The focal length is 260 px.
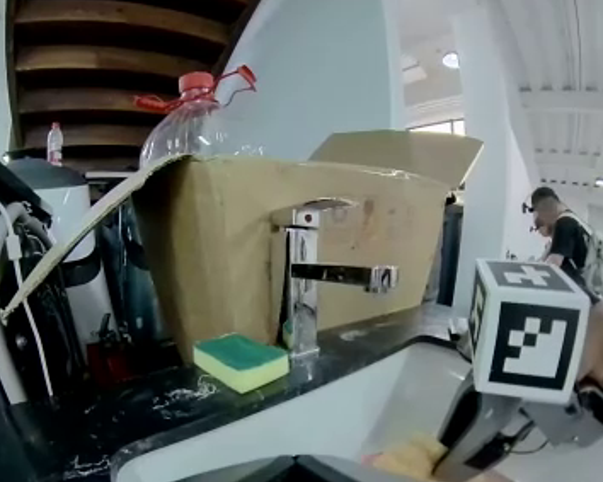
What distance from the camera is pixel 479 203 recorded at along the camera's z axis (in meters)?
1.261

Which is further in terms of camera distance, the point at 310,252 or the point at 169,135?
the point at 169,135

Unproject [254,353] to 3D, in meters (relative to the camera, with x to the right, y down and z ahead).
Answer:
(-0.046, 0.109, 0.232)

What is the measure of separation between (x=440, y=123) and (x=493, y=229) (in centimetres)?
416.3

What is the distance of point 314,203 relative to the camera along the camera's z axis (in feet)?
0.868

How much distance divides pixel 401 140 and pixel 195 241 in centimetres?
72.7

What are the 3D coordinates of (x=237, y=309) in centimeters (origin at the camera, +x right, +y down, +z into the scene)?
(-7.8, 8.0, 29.8)

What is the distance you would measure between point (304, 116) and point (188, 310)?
42.72 inches

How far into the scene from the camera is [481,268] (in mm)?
165

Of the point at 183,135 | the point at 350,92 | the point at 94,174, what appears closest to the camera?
the point at 183,135

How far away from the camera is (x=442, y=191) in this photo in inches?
21.01

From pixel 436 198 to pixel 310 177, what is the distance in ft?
1.087

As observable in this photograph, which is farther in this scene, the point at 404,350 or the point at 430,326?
the point at 430,326

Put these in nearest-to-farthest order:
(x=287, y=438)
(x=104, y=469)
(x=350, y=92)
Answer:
1. (x=104, y=469)
2. (x=287, y=438)
3. (x=350, y=92)

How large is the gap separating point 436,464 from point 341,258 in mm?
289

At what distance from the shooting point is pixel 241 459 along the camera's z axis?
16.9 centimetres

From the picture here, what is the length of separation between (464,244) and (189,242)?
144.9 centimetres

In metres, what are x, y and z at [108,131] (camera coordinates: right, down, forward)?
(-1.312, -0.858, 1.591)

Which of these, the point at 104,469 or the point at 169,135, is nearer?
the point at 104,469

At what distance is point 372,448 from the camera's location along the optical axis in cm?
26.8

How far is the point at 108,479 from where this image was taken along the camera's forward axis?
82 millimetres

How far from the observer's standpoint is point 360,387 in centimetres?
27.6

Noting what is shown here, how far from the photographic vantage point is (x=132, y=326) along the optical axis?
1.078 m
